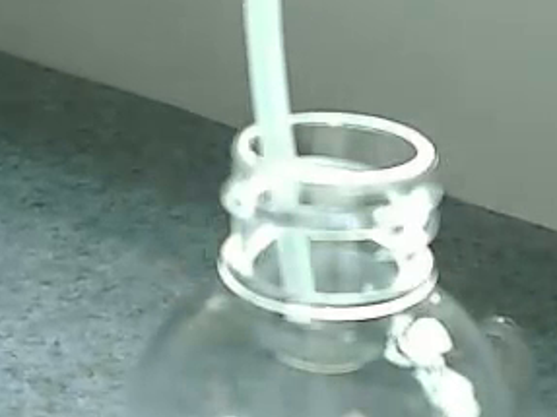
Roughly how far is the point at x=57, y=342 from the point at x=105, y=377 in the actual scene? 3 cm.
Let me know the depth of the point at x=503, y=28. 47 cm.
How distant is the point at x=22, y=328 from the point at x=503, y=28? 29 cm.
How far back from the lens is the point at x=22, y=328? 37 cm.
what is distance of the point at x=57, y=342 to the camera 36 cm.
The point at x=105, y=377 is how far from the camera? 34 cm.
